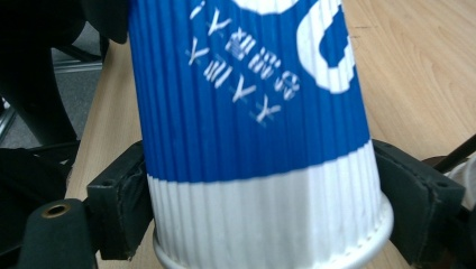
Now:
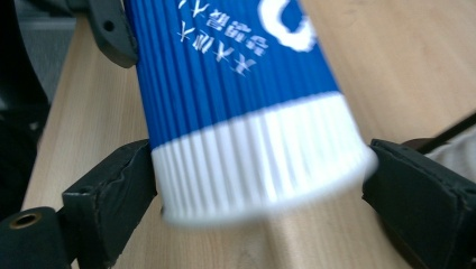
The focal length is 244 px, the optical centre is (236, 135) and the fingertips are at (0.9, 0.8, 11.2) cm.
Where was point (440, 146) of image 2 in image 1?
[459, 164]
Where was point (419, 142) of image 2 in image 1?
[436, 160]
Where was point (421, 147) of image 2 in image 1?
[437, 164]
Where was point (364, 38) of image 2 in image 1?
[370, 60]
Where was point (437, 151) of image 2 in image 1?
[455, 170]
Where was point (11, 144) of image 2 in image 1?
[44, 180]
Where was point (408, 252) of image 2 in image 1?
out of view
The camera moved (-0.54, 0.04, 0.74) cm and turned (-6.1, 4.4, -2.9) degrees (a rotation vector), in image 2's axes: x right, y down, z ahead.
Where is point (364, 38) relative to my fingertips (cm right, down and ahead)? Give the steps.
Match in image 1: (370, 60)
Lens distortion: small
With the camera's turn undone = (370, 60) rotated by (6.1, -4.4, 2.9) degrees = (355, 41)
Disparity in x = 355 − 364 = -9 px, too small to triangulate
Depth by eye ≈ 26.1 cm
Right of the camera = (x − centre x) × depth ÷ focal length = (364 − 236) × 26.1 ÷ 244 = 13.7 cm
Down from the camera = (y − centre y) × depth ÷ focal length = (38 − 135) × 26.1 ÷ 244 = -10.4 cm
From the fingertips = (right, down, depth) − fingertips = (13.7, -10.4, 26.1) − (0.9, 0.8, 11.2) = (12.8, -11.2, 14.9) cm
Between the fingers? no
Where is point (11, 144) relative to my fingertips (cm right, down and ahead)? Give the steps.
Match in image 1: (44, 180)
Lens distortion: small
With the camera's turn undone = (44, 180) rotated by (6.1, -4.4, 2.9) degrees = (13, 145)
Disparity in x = 13 − 11 = 2 px, too small to triangulate
Depth by eye ≈ 22.2 cm
Right of the camera ≈ -20.7 cm
Down from the camera ≈ 0.8 cm
From the fingertips = (right, down, depth) − fingertips = (-20.7, 0.8, 22.2) − (0.9, 0.8, 11.2) = (-21.6, 0.0, 11.0) cm
Between the fingers? no
